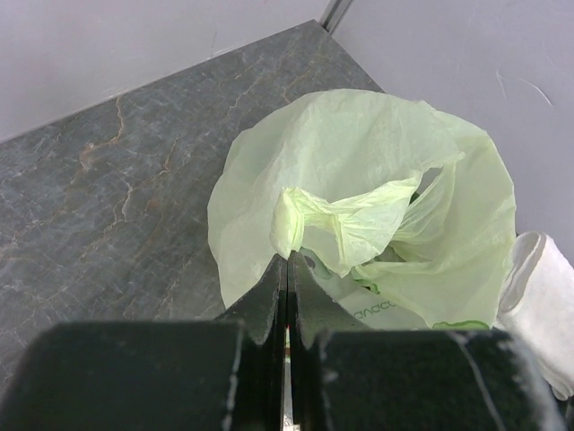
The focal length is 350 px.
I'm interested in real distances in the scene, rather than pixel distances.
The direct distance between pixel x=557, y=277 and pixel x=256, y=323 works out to 25.7 inches.
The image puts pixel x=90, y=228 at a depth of 13.8 inches.
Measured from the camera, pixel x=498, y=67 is 22.3 inches away.
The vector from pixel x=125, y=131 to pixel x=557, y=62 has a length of 24.2 inches.
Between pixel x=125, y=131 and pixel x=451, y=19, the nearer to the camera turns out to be pixel x=125, y=131.
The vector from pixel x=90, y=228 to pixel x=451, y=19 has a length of 24.1 inches.
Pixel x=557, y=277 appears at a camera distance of 22.0 inches.
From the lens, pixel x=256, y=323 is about 3.1 inches away.
